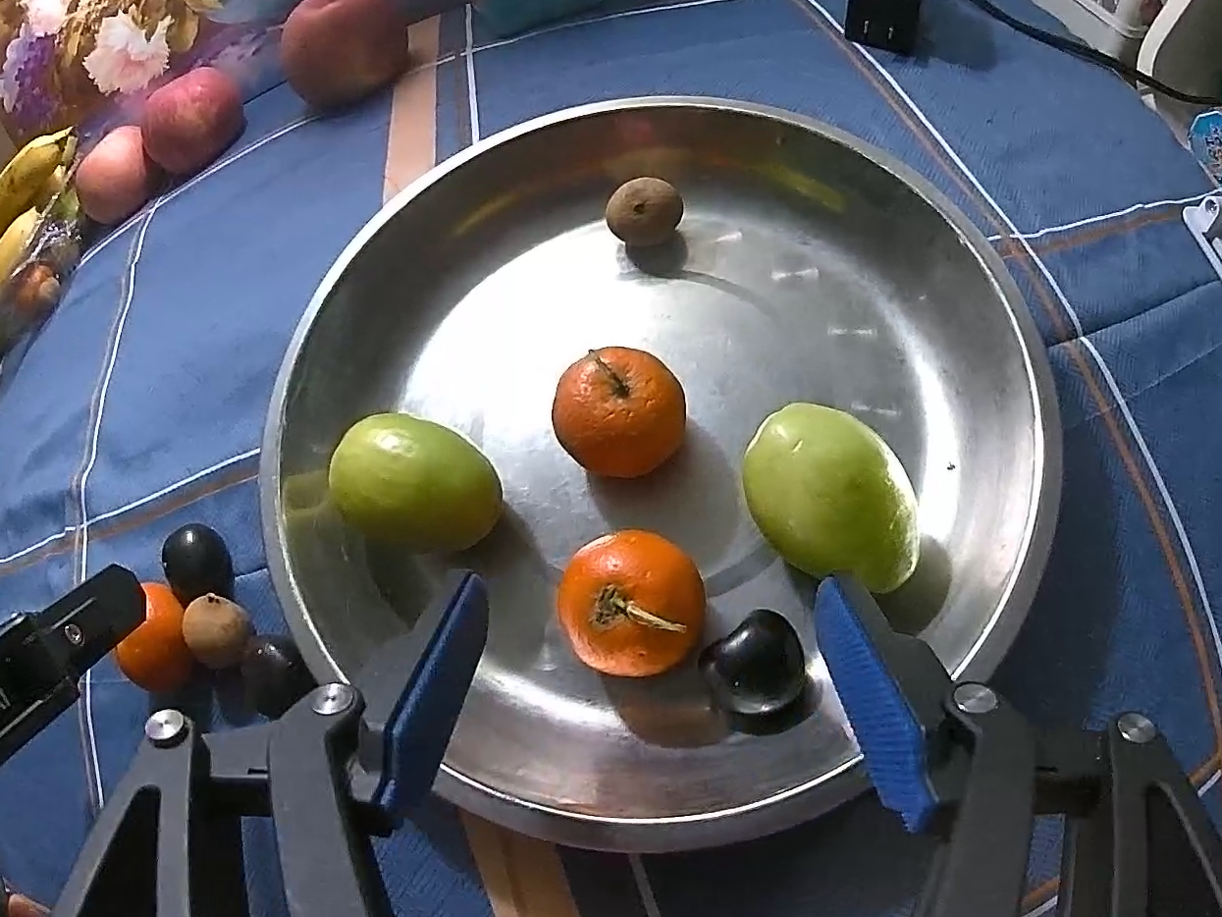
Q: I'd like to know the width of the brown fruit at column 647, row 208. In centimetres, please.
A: 2.7 centimetres or so.
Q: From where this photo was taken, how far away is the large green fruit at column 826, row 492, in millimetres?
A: 134 millimetres, roughly.
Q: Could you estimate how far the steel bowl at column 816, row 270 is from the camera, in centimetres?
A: Around 20.0 centimetres.
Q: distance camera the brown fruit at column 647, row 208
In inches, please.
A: Close to 7.6 inches.
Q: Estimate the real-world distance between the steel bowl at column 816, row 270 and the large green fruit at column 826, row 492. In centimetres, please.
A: 9.7 centimetres
